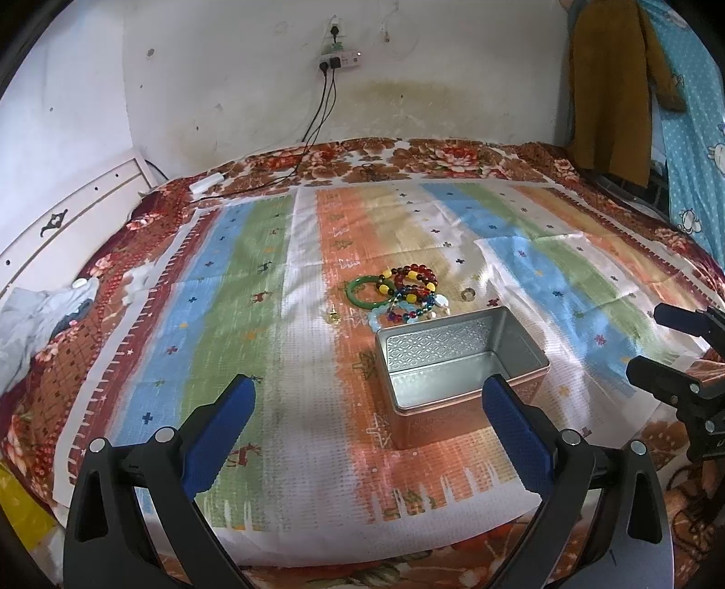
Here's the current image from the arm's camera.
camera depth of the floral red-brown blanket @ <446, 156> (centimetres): 97.5
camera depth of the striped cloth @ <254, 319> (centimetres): 37.1
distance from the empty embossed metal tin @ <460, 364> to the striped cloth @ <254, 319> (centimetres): 27.5
